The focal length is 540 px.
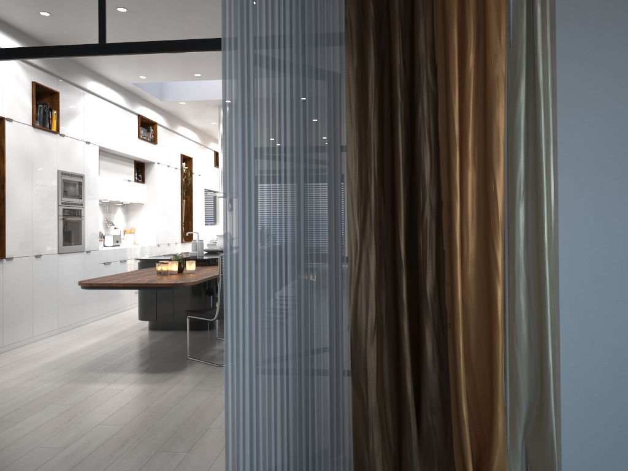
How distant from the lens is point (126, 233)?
9342 mm

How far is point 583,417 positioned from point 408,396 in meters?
0.74

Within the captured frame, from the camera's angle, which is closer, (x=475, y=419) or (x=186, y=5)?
(x=475, y=419)

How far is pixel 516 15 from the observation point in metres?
2.16

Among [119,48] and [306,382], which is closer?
[306,382]

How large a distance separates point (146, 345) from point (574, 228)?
15.6 ft

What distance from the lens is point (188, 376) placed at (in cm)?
458

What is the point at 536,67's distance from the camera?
211 cm

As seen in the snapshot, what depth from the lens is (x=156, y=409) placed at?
3.74m

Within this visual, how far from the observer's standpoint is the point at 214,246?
7937mm

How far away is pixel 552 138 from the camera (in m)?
2.14

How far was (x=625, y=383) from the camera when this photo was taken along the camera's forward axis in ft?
7.11

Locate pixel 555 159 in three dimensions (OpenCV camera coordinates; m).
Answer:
(0.99, -0.25, 2.22)

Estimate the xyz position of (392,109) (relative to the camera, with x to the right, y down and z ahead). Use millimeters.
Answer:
(307, -436, 2118)

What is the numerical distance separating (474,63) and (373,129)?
1.60 feet

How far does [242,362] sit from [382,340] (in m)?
0.60

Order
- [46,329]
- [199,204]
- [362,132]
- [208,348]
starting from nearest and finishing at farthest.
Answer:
[362,132] < [208,348] < [46,329] < [199,204]

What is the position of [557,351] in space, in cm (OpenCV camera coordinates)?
(100, 53, 223)

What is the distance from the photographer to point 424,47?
216 centimetres

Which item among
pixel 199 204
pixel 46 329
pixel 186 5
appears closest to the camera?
pixel 186 5

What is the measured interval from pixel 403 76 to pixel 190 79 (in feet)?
19.8

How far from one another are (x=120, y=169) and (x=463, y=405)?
7.63 metres

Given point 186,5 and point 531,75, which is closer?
point 531,75
